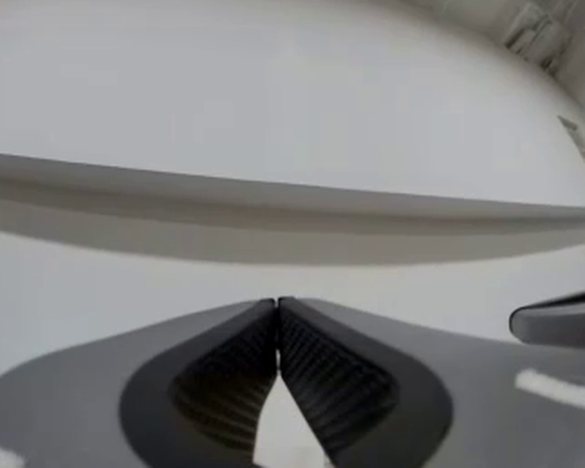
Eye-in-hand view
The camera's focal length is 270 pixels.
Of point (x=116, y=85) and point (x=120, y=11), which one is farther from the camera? point (x=120, y=11)
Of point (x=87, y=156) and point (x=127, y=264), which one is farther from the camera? point (x=127, y=264)
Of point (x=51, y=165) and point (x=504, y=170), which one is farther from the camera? point (x=504, y=170)
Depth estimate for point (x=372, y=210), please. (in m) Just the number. 0.795
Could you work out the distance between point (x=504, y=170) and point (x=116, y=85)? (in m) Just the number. 1.359
